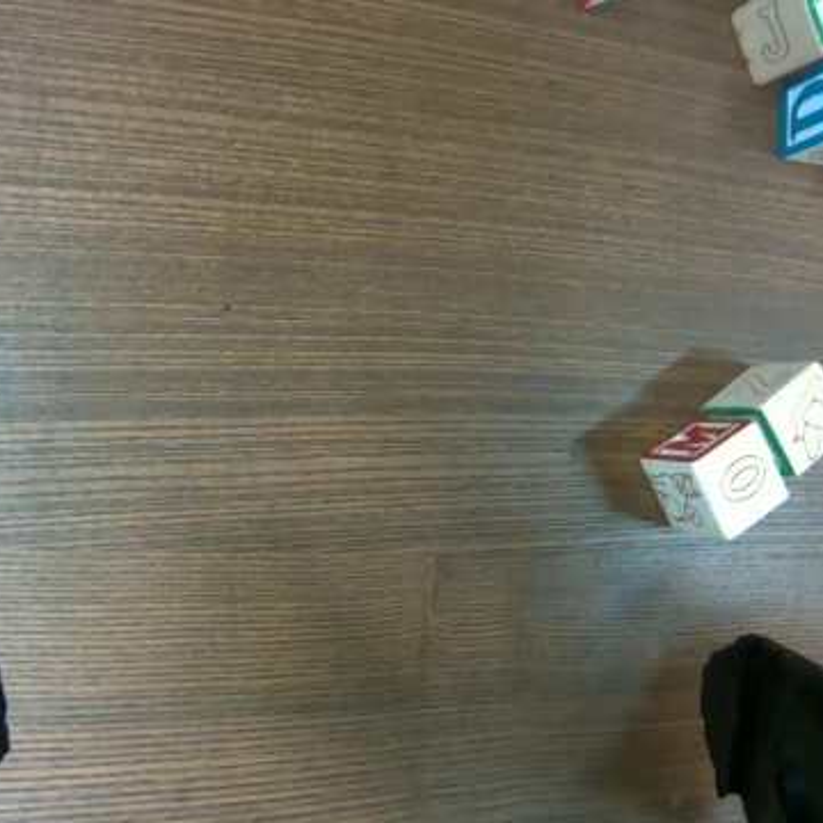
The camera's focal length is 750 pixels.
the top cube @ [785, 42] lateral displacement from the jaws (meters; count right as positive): 0.151
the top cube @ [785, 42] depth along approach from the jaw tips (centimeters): 22.8
